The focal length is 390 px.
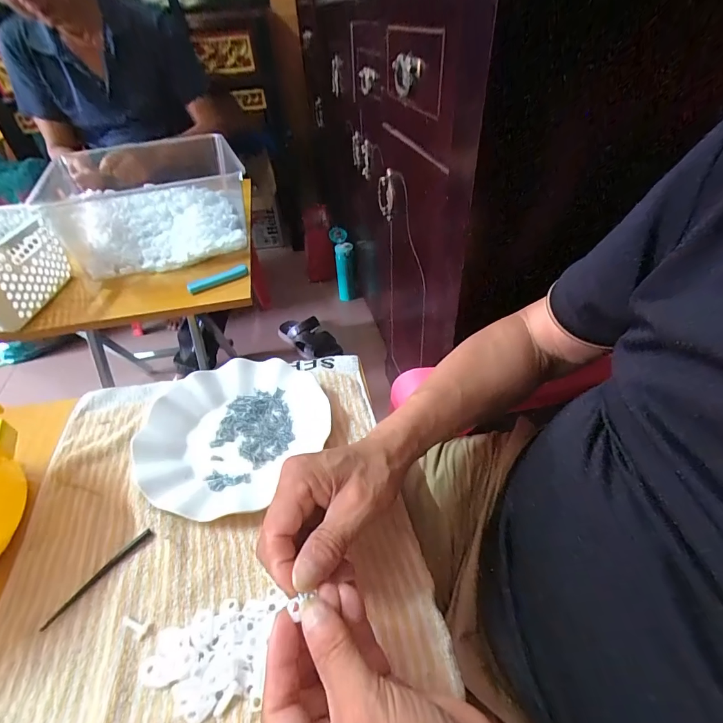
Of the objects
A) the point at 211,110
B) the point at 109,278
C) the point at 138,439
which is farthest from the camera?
the point at 211,110

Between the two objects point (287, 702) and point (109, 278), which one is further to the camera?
point (109, 278)

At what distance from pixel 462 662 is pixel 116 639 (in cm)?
26.4

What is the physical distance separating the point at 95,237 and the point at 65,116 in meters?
0.642

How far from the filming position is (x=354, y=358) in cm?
48.0

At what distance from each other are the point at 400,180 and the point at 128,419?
569 millimetres

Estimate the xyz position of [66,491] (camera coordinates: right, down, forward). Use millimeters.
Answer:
(-270, 119, 356)

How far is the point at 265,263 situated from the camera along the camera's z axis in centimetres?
150.9

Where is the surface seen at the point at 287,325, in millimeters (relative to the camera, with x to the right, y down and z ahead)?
(-250, -121, 1321)

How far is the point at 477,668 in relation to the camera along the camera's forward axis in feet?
1.029

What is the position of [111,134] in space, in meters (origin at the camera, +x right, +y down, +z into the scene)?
(-0.714, -0.649, 1.112)

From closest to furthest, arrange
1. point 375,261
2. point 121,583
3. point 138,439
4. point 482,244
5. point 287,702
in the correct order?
1. point 287,702
2. point 121,583
3. point 138,439
4. point 482,244
5. point 375,261

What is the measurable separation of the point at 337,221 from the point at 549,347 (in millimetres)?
1177

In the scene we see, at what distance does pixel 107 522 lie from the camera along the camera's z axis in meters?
0.337

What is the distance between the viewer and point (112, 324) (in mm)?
590

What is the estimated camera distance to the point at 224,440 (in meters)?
0.392

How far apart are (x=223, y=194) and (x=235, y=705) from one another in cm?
84.8

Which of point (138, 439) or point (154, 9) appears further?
point (154, 9)

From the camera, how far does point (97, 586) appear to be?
0.299m

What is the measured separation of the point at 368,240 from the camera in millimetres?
1401

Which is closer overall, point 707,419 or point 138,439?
point 707,419

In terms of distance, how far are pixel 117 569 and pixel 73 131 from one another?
48.81 inches

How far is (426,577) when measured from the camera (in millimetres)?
292
